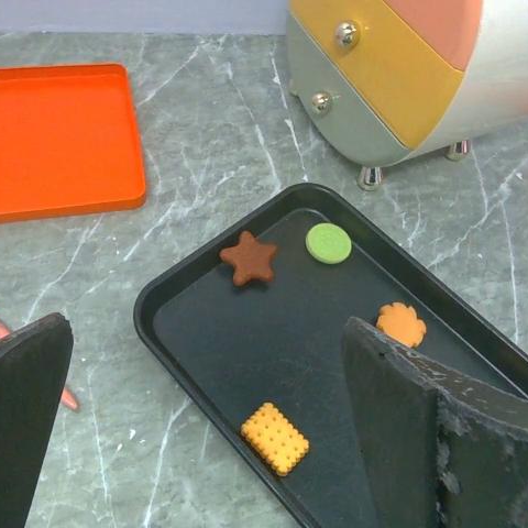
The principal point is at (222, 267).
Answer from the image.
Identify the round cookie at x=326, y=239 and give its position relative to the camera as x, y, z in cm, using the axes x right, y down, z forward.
(10.0, -2.7, 46.0)
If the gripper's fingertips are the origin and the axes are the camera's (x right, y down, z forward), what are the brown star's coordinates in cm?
(3.3, -2.8, 28.0)
